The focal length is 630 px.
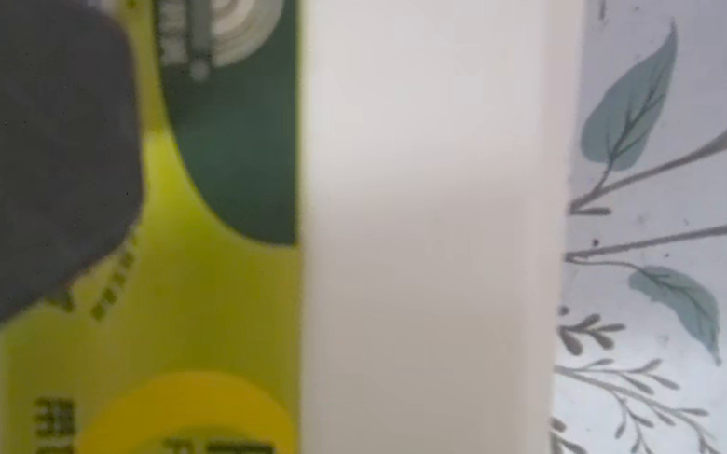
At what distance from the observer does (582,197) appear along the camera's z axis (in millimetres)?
170

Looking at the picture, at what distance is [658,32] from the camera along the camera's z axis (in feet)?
0.556

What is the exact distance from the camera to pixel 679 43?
0.558ft

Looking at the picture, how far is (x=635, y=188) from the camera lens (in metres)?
0.171

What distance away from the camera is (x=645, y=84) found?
0.557ft

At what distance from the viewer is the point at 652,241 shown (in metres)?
0.171

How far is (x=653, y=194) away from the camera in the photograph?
0.561 feet

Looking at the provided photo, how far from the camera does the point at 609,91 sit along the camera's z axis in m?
0.169

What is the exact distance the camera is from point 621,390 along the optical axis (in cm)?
17.2

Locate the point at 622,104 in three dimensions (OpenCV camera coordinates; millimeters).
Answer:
(58, -26, 170)
